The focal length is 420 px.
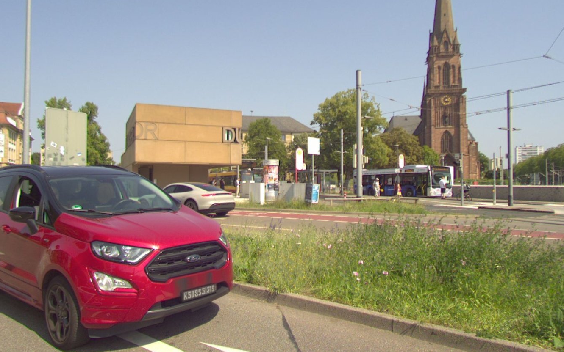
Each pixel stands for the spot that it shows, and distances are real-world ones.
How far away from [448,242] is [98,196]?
193 inches

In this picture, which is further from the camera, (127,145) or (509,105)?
(127,145)

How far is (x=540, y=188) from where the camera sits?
3873 cm

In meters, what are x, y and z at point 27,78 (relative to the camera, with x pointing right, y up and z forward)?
(-7.88, 2.92, 12.70)

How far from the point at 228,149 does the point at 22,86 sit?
24.6 metres

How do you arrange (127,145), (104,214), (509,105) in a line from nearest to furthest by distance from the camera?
(104,214), (509,105), (127,145)

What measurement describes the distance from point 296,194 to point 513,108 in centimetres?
1546

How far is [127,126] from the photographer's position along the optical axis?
140 ft

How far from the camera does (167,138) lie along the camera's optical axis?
34771 millimetres

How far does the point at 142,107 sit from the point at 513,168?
2718 centimetres

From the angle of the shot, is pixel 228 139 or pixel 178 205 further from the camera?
pixel 228 139

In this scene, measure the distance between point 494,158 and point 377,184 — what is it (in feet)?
34.9

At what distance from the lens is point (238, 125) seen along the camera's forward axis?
3731cm

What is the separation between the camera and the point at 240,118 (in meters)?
37.4

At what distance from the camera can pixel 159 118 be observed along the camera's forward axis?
113 ft

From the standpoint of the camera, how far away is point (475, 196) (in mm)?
45026

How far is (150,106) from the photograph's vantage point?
34251mm

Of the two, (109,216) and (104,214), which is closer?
(109,216)

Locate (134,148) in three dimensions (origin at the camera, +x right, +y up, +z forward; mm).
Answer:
(-12235, 2242, 34341)

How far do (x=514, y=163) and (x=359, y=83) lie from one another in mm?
12126

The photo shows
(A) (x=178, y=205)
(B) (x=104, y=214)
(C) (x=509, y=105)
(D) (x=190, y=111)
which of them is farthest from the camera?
(D) (x=190, y=111)

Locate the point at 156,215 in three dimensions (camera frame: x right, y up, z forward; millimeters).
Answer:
(-1249, -377, 4154)

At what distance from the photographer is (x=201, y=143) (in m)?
35.9
